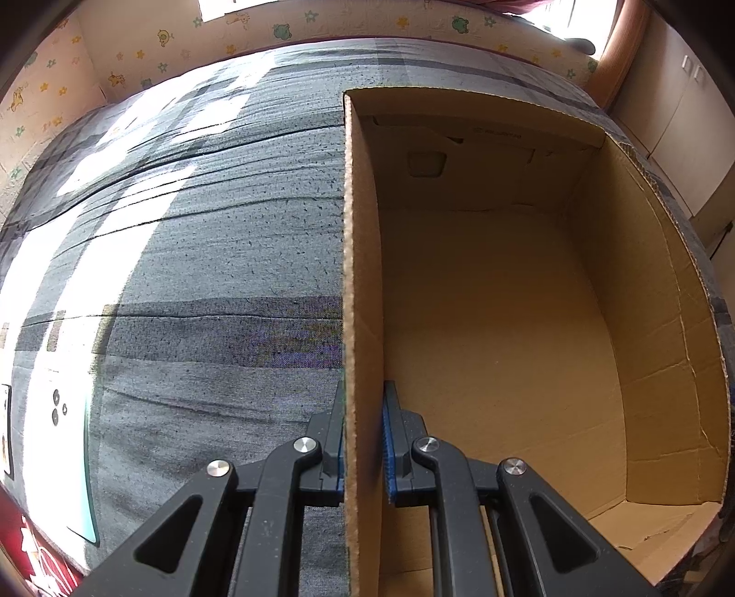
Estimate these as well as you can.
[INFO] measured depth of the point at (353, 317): 81 millimetres
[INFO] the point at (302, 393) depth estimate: 173 millimetres
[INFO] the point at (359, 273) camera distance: 91 millimetres
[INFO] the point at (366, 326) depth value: 94 millimetres
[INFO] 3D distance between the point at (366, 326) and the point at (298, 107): 415 millimetres
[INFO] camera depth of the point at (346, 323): 81 millimetres
